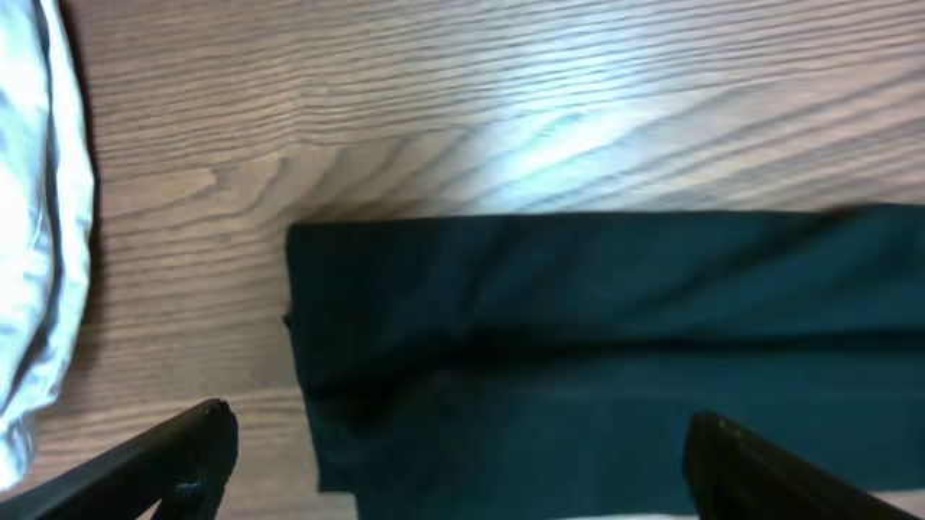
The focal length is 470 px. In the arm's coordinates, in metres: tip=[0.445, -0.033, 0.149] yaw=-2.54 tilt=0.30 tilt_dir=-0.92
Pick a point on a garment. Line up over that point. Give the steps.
Garment: at (518, 344)
Where the gripper would land: (466, 291)
Offset right in the picture ≈ 0.026 m
Offset up in the picture ≈ -0.028 m
Picture right, in the arm's axes = (cos(yaw), sin(yaw)) = (cos(-2.54), sin(-2.54)) = (-0.824, -0.566)
Picture up, in the arm's axes = (-sin(yaw), cos(yaw)) = (0.566, -0.824)
Move = offset right × picture right + offset up × picture up = 0.026 × (-0.824, -0.566) + (-0.028) × (0.566, -0.824) = (-0.037, 0.008) m
Target = tip + move = (0.445, -0.033) + (-0.037, 0.008) = (0.408, -0.025) m
Length of the move = √((-0.037)² + 0.008²) = 0.038 m
Lined up before moving (within 0.02 m)? 0.038 ≥ 0.02, so no
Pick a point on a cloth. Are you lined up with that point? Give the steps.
Cloth: at (46, 175)
Where the gripper would land: (466, 291)
Offset right in the picture ≈ -0.202 m
Offset up in the picture ≈ 0.052 m
Picture right, in the arm's axes = (cos(yaw), sin(yaw)) = (cos(-2.54), sin(-2.54)) = (-0.824, -0.566)
Picture up, in the arm's axes = (-sin(yaw), cos(yaw)) = (0.566, -0.824)
Move = offset right × picture right + offset up × picture up = -0.202 × (-0.824, -0.566) + 0.052 × (0.566, -0.824) = (0.196, 0.071) m
Target = tip + move = (0.445, -0.033) + (0.196, 0.071) = (0.641, 0.038) m
Length of the move = √(0.196² + 0.071²) = 0.208 m
Lined up (within 0.02 m)? 0.208 ≥ 0.02, so no
